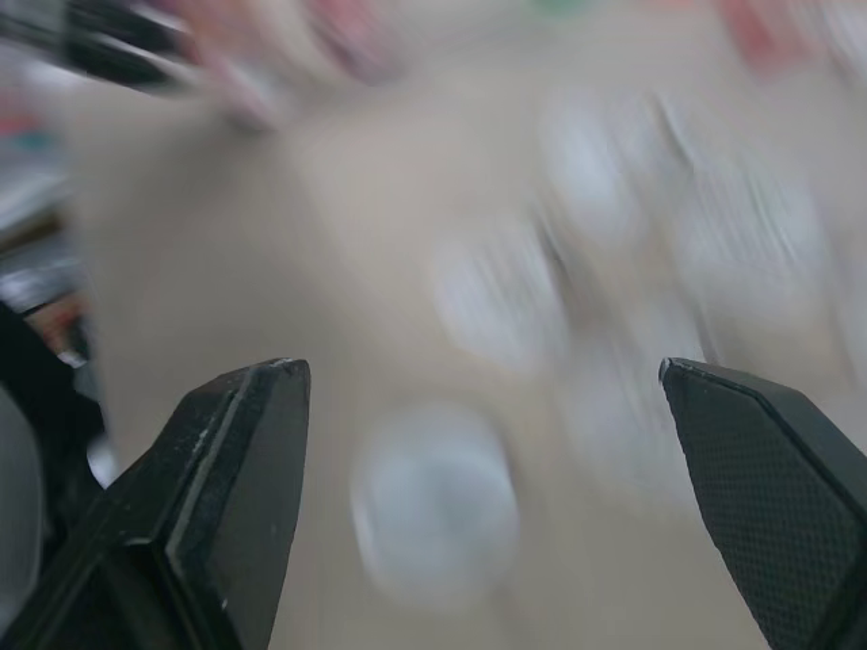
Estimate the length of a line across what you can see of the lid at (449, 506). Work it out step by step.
Actual size: about 6.8 cm
Endpoints: (355, 524), (515, 494)
Apparent size = sqrt((515 - 355)^2 + (524 - 494)^2) = 163 px
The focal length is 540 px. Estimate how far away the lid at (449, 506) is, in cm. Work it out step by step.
Distance = focal length * actual size / apparent size = 540 * 6.8 / 163 = 22.5 cm
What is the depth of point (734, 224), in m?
0.28
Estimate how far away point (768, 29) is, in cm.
37.5
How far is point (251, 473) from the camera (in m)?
0.07
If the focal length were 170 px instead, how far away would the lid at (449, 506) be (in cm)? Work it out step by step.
Distance = focal length * actual size / apparent size = 170 * 6.8 / 163 = 7.1 cm
